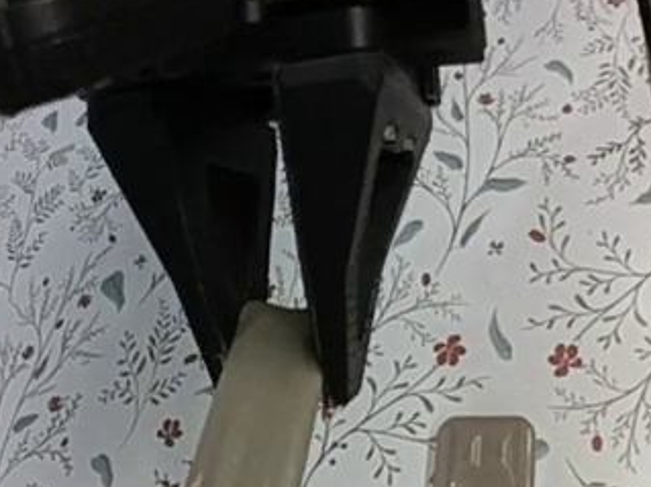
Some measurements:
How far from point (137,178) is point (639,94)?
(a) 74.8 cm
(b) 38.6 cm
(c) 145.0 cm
b
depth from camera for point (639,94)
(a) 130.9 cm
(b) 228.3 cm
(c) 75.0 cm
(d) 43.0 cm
d
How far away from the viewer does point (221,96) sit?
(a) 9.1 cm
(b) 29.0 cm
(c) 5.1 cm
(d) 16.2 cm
d
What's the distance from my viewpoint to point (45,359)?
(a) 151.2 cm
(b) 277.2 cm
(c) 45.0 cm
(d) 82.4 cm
c
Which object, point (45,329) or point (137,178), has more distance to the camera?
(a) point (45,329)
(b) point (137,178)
a
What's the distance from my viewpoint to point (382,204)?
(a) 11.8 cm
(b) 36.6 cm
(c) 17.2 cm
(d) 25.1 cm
c
